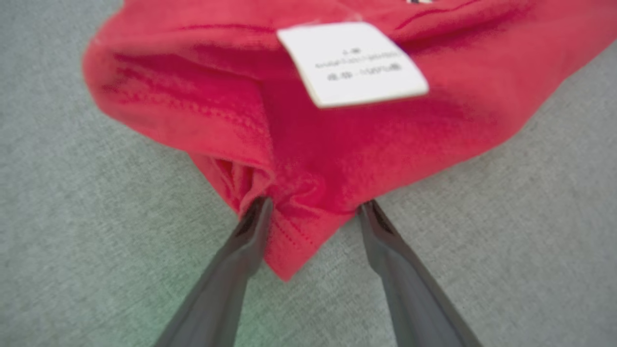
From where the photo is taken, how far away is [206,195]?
9.5cm

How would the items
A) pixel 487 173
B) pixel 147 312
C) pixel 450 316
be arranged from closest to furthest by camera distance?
pixel 450 316 < pixel 147 312 < pixel 487 173

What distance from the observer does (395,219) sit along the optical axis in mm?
100

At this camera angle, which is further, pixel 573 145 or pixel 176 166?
pixel 573 145

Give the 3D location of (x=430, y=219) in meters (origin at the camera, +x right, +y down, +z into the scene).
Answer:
(0.053, 0.015, 0.102)

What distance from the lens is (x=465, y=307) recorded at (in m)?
0.10

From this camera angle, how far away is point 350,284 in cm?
9.4

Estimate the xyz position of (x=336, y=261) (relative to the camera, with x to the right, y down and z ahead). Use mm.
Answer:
(11, 31, 95)

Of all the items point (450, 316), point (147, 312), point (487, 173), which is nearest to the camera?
point (450, 316)

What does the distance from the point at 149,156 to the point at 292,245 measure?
7.0cm

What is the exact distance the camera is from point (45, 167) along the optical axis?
0.306 ft

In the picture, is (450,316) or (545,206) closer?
(450,316)

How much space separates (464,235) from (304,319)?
0.253 ft

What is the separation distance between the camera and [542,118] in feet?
0.39

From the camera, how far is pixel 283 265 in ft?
0.30

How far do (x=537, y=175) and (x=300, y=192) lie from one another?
0.12 metres

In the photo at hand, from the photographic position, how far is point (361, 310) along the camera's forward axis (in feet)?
0.30

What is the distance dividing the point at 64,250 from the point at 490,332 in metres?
0.18

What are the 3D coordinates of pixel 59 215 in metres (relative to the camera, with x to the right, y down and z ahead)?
(-0.099, 0.012, 0.089)

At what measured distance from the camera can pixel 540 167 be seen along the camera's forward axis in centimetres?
11.5

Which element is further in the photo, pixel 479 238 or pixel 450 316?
pixel 479 238

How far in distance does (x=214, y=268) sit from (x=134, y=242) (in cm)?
4.5

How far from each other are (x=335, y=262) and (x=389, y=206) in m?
0.03
